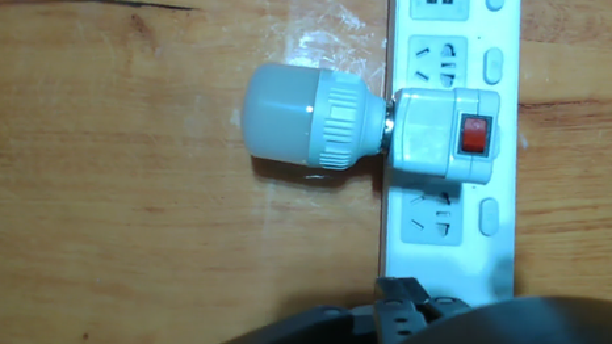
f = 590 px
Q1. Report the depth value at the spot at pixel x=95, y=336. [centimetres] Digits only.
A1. 36.3

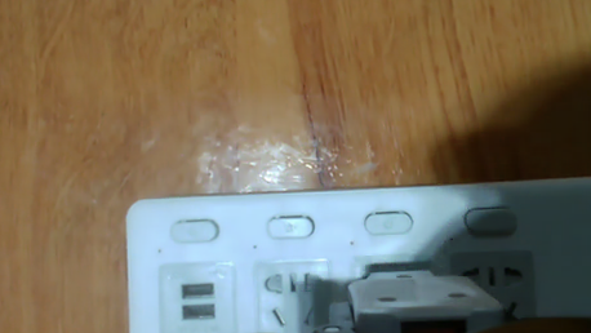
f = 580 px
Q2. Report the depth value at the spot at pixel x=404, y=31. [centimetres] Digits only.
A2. 28.2

